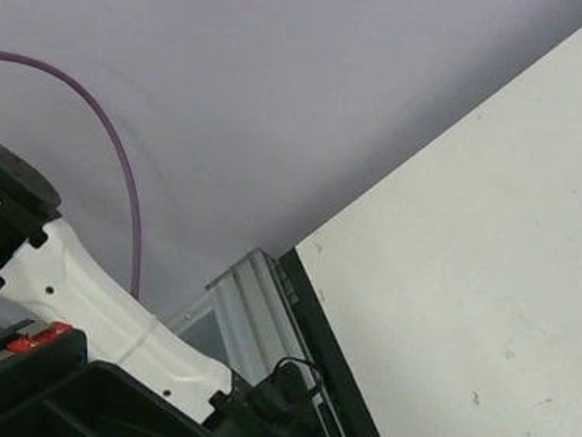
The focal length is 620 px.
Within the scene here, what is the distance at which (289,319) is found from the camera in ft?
2.002

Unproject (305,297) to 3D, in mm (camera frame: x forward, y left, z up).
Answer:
(630, -14, -81)

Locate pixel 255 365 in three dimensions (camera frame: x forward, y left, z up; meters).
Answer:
(0.601, 0.035, -0.145)

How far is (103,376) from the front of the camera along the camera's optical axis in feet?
0.538

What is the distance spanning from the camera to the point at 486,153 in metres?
0.579

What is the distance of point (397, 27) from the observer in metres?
0.572

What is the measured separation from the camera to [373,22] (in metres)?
0.562

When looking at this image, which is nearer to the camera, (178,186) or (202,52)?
(202,52)

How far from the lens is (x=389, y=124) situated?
0.641 metres

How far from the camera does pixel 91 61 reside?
20.34 inches

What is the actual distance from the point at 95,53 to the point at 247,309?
29.4 centimetres

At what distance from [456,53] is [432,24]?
0.046 metres

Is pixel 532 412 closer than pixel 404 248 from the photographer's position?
Yes

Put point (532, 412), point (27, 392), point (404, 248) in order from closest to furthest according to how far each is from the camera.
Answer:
1. point (27, 392)
2. point (532, 412)
3. point (404, 248)

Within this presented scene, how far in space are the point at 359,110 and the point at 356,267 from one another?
0.519 feet

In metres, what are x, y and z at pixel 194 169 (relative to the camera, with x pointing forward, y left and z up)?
(0.616, 0.097, 0.049)

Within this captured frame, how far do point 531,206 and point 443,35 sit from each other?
0.616ft

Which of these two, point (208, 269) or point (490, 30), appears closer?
point (490, 30)

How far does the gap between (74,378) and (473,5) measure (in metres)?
0.534

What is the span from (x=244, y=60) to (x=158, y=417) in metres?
0.439

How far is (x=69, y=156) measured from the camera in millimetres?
577

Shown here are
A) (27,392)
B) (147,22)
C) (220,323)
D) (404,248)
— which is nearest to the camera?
(27,392)

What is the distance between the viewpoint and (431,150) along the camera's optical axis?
0.618 metres
